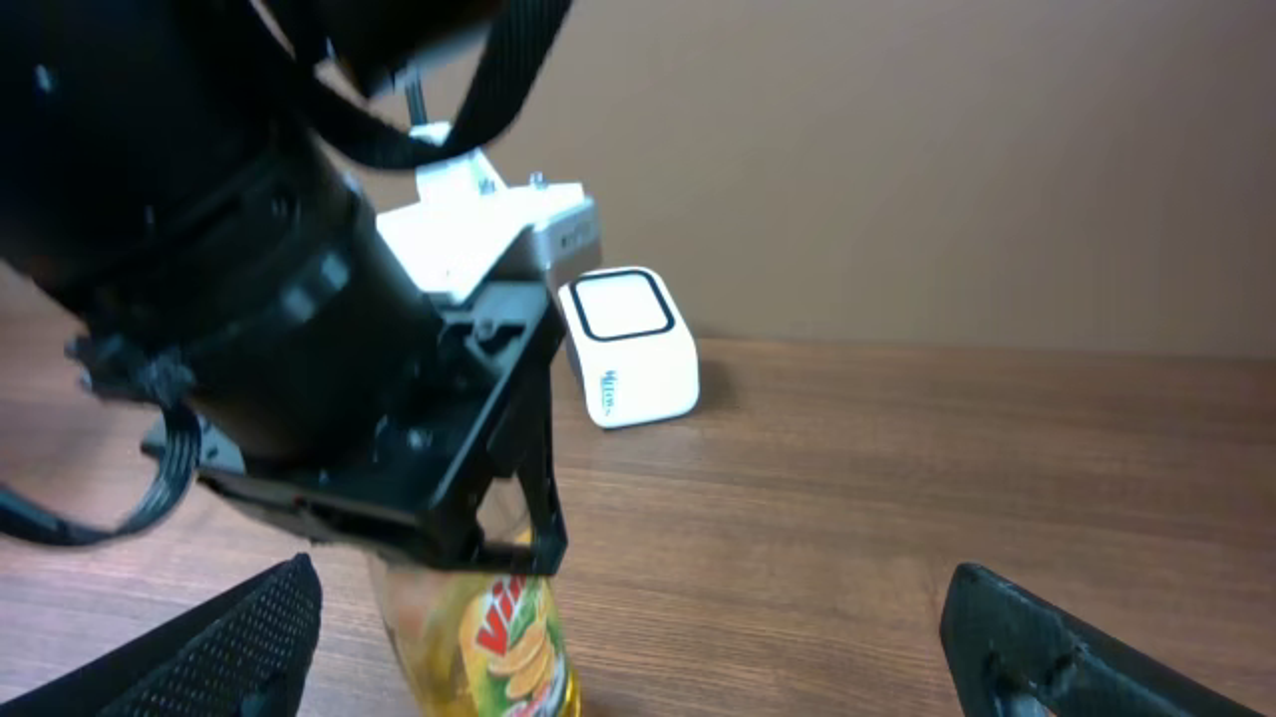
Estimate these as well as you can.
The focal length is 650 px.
With depth measured from the camera, does `depth(the bottle located at (471, 620)) < depth(the white barcode scanner)` hold? Answer: Yes
If the robot must leave behind whichever item appears nearer the top of the photo, which of the bottle located at (471, 620) or the white barcode scanner does it take? Answer: The bottle
